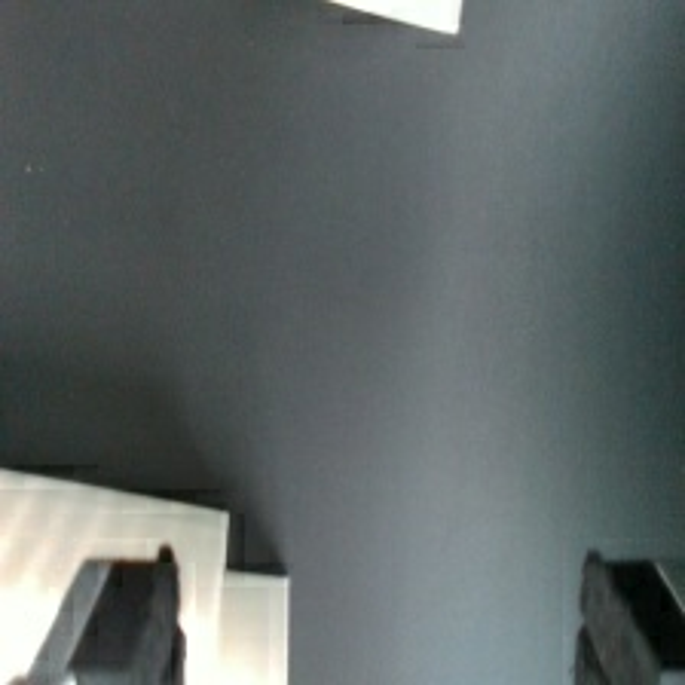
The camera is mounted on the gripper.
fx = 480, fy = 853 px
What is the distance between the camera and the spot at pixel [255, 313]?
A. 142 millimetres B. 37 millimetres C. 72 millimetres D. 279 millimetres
A.
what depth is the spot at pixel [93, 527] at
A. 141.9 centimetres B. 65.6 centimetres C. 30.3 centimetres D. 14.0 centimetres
D.
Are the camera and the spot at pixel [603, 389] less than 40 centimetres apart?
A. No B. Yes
B.
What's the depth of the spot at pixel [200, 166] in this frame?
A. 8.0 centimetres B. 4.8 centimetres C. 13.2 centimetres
C.
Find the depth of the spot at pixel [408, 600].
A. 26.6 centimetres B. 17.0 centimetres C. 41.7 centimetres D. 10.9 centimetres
B.
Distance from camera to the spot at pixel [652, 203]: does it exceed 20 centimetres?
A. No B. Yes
A.
